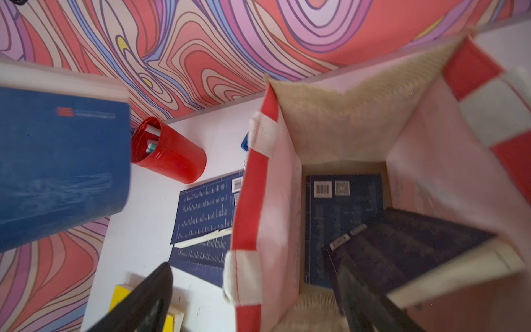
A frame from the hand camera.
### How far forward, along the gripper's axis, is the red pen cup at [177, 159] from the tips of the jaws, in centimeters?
approx. 34.1 centimeters

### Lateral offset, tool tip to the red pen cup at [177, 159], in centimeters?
left: 19.2 centimeters

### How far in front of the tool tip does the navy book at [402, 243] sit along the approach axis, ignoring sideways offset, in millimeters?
approx. 78 millimeters

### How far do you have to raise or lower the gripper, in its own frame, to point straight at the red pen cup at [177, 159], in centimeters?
down: 9.9 centimeters

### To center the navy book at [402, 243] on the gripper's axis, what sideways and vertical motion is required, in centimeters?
right: 15.2 centimeters; down: 6.7 centimeters

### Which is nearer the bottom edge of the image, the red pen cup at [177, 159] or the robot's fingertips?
the robot's fingertips

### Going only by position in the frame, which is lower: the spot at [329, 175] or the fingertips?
the fingertips

